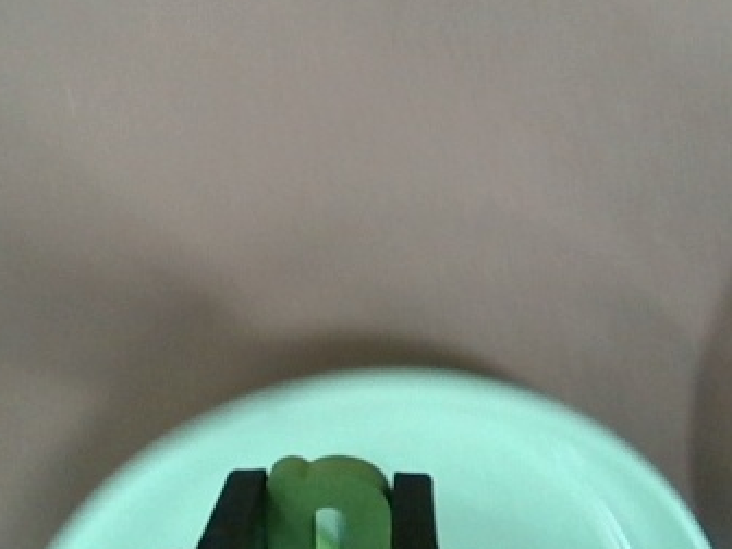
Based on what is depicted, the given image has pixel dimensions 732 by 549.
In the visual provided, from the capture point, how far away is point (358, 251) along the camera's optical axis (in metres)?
0.225

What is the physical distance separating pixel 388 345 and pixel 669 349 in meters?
0.081

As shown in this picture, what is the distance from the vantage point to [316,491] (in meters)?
0.153

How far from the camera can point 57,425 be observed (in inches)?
8.94

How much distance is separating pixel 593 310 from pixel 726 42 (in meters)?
0.081

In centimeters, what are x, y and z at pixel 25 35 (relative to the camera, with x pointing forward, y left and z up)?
(20.5, 8.4, 5.9)

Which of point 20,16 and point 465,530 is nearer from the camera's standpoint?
point 20,16

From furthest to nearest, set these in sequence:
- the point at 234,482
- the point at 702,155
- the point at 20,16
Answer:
the point at 702,155 → the point at 20,16 → the point at 234,482

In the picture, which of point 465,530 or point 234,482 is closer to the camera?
point 234,482

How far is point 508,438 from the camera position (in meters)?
0.228

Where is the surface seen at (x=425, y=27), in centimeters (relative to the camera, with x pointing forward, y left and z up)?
(21.4, -1.5, 6.4)

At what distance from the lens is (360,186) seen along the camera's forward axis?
22.1 cm

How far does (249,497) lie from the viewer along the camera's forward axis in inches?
6.02

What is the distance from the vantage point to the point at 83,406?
0.227m

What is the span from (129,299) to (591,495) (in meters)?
0.136

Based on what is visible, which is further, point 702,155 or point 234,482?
point 702,155

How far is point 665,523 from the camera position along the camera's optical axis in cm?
22.4

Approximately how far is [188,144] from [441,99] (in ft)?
0.217

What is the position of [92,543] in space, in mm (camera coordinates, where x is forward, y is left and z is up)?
(209, 67, -66)

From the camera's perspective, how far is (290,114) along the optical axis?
21.6 centimetres

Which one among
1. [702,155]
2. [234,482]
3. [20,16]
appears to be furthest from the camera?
[702,155]

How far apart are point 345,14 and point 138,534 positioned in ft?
0.472

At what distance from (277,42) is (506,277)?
0.087 meters
